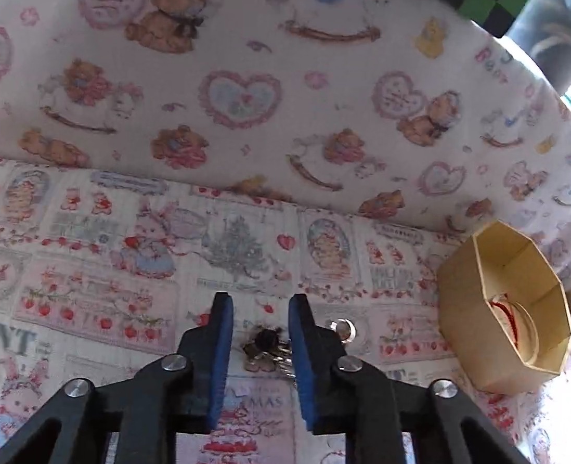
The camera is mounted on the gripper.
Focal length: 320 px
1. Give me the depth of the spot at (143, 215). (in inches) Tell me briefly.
Close to 5.9 inches.
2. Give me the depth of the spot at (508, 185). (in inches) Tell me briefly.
Close to 7.8 inches.
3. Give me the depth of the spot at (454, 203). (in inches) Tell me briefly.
Close to 8.1 inches.
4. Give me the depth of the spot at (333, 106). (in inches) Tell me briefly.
Close to 5.5 inches.
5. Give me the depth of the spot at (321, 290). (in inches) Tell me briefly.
Close to 6.5 inches.
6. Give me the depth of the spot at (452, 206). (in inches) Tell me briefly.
Close to 8.2 inches.
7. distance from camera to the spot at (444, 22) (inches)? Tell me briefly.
Somewhere near 4.0 inches.
